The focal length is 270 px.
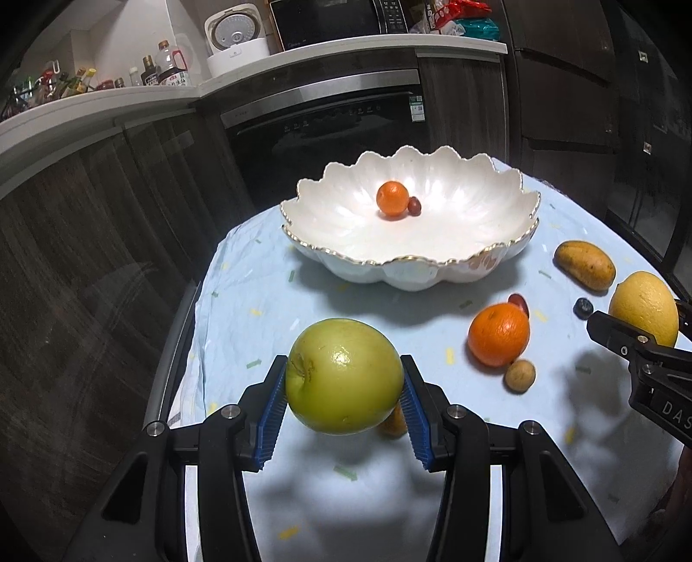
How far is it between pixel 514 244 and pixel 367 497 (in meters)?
0.209

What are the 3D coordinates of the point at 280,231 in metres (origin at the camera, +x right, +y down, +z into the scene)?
(-0.092, -0.090, 0.373)

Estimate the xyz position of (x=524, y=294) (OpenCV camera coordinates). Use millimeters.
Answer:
(168, 1, 206)

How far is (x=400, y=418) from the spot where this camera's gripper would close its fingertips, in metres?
0.053

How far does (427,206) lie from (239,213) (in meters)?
0.618

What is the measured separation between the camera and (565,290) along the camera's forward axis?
194 millimetres

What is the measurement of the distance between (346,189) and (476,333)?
0.908ft

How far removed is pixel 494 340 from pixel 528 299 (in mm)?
91

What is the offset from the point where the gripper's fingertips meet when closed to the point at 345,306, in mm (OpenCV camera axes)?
(3, -23, 114)

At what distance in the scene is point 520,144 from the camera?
0.664 meters

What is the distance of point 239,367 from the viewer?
21.4 cm

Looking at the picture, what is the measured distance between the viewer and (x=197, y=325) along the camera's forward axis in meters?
0.261

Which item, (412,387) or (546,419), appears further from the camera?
(546,419)

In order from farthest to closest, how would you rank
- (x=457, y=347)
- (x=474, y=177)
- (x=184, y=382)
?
1. (x=474, y=177)
2. (x=184, y=382)
3. (x=457, y=347)

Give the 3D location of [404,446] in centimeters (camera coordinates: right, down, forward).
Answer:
(3.8, 9.6, 14.4)

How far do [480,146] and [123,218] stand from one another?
3.246 ft

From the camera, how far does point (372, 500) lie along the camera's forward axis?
12.1 centimetres

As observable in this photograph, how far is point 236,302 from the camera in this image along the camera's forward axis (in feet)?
0.903

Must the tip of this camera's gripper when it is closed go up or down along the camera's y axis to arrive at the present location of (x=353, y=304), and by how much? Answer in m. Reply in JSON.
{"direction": "up", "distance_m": 0.025}

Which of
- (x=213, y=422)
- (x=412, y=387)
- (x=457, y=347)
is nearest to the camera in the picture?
(x=213, y=422)

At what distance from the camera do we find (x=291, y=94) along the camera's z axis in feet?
1.866

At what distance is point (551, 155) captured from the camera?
2.033 feet

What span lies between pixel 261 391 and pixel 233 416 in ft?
0.054

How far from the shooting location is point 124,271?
0.871 ft

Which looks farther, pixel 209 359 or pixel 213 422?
pixel 209 359

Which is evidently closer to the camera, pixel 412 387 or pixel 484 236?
pixel 412 387

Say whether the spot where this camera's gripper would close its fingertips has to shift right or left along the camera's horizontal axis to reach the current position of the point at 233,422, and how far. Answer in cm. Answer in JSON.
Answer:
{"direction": "left", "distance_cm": 3.2}
